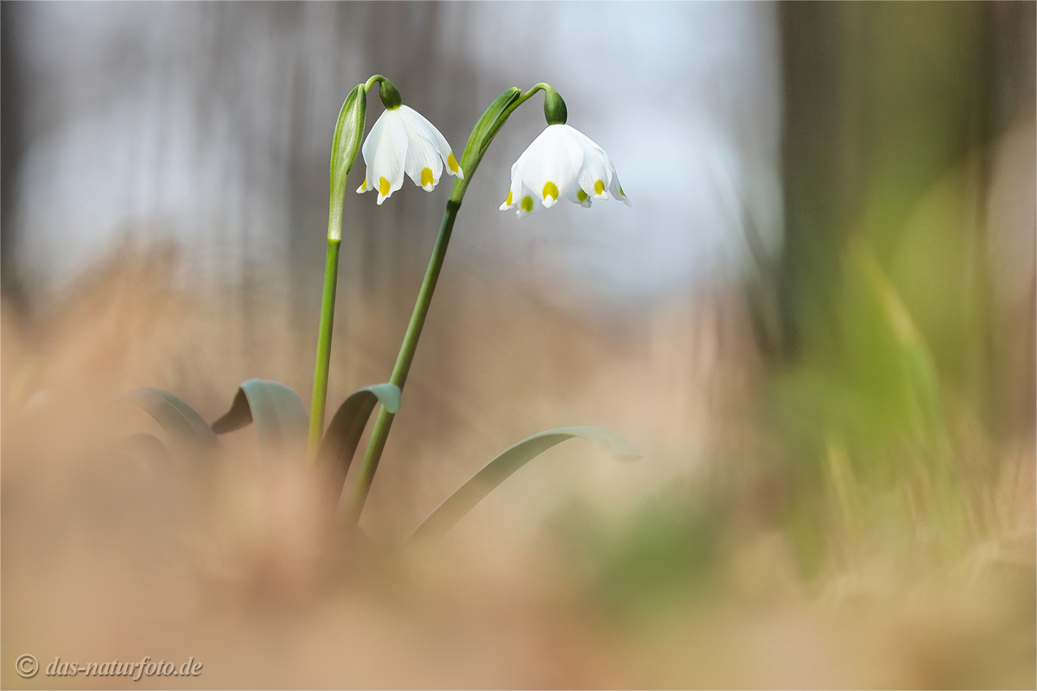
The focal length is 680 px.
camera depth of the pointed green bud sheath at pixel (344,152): 6 in
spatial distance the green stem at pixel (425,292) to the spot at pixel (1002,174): 6 in
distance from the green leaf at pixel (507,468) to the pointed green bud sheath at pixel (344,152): 3 in
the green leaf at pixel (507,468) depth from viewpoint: 6 in
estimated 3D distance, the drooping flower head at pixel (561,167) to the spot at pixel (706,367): 3 in
